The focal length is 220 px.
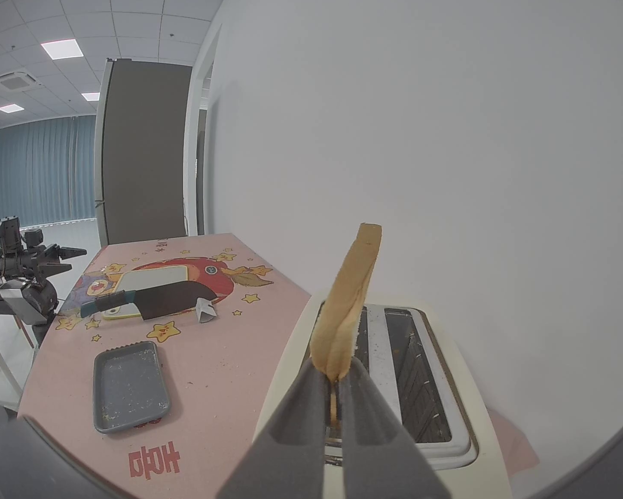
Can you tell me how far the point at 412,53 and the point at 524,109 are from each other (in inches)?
7.65

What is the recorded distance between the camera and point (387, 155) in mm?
320

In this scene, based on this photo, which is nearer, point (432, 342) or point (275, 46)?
point (432, 342)

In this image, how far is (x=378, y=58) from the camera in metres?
0.30

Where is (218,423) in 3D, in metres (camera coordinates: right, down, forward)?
(-0.116, 0.208, 0.221)

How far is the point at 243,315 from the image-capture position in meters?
0.45

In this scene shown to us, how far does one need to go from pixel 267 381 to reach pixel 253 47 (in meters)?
1.15

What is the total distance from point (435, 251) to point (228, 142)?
108.6 cm

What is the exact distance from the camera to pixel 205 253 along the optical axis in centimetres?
79.0

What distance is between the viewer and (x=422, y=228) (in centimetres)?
28.6

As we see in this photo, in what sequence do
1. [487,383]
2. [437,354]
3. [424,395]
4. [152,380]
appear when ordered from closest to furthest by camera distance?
[424,395] < [437,354] < [487,383] < [152,380]

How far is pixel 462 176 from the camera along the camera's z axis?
230mm

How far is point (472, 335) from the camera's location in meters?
0.24

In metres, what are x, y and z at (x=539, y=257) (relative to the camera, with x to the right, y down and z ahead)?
(0.240, 0.010, 0.165)

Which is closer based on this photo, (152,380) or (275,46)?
(152,380)

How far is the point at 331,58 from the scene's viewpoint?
1.275 feet

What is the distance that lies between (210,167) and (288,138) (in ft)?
3.60

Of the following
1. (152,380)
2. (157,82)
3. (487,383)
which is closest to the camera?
(487,383)

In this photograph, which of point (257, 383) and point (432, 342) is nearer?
point (432, 342)

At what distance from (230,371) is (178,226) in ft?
3.97

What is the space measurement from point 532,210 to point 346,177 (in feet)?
1.00

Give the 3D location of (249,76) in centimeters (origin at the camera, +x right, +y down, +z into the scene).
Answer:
(-27.6, -71.3, 77.5)

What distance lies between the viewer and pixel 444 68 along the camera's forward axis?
21.7 centimetres
